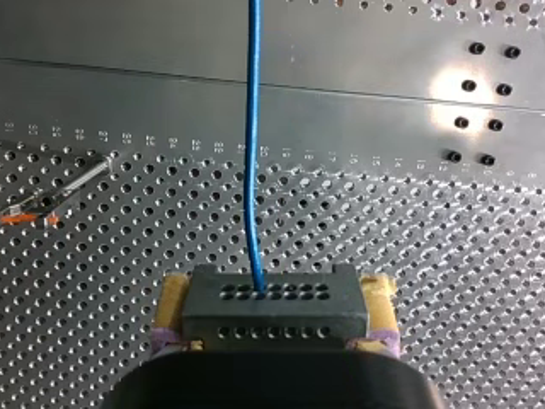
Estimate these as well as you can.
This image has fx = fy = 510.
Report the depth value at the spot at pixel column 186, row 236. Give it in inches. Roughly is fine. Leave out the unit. 19
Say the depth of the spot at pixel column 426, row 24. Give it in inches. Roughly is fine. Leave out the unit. 17
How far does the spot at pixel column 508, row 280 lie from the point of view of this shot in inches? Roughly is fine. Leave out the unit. 19
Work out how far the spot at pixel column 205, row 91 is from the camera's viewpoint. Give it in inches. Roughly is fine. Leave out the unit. 17
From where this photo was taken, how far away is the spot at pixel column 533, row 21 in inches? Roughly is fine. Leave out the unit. 17
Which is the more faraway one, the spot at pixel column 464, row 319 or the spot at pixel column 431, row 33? spot at pixel column 464, row 319
